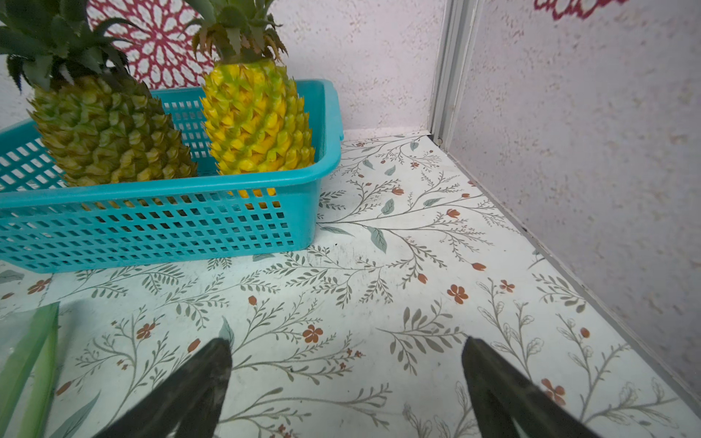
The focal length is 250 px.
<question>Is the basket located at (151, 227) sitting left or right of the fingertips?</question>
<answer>Measured against the claw, the basket located at (151, 227) lies left.</answer>
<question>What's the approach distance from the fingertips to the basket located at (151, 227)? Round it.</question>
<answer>The forward offset of the basket located at (151, 227) from the gripper's fingertips along the gripper's pointing direction is 0.12 meters.</answer>
